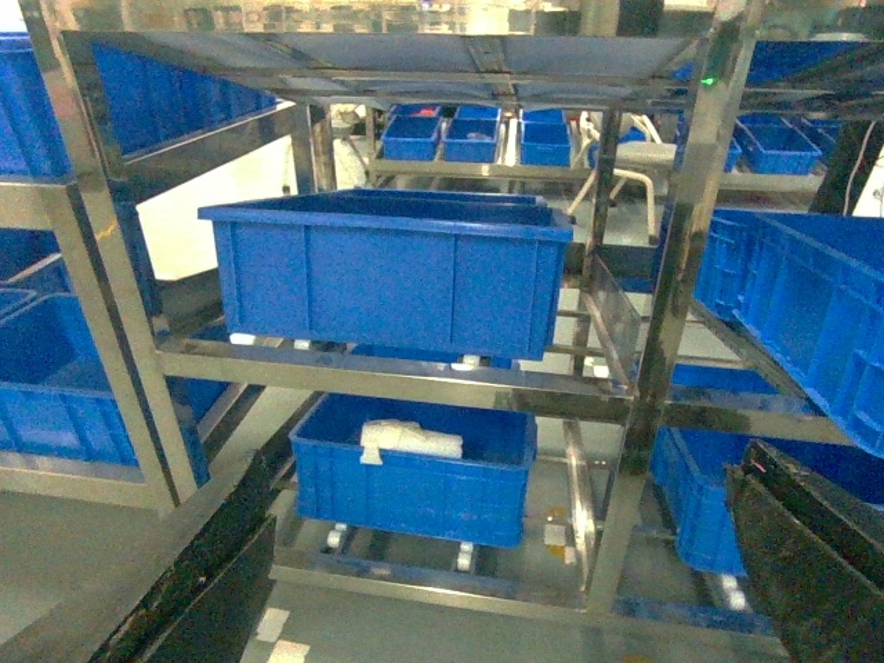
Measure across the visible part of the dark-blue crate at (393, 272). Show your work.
Real size ~ 44.4 cm
Edges: (219, 261), (558, 284)
Size in pixels = sqrt((558 - 219)**2 + (284 - 261)**2) = 340 px
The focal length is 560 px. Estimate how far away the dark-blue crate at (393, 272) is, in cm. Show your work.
Distance from the camera = focal length * real size / size in pixels = 560 * 44.4 / 340 = 73.1 cm
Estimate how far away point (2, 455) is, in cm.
99.6
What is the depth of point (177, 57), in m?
0.725
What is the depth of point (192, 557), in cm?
7.8
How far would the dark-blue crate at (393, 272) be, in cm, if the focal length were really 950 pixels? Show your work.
Distance from the camera = focal length * real size / size in pixels = 950 * 44.4 / 340 = 124.1 cm
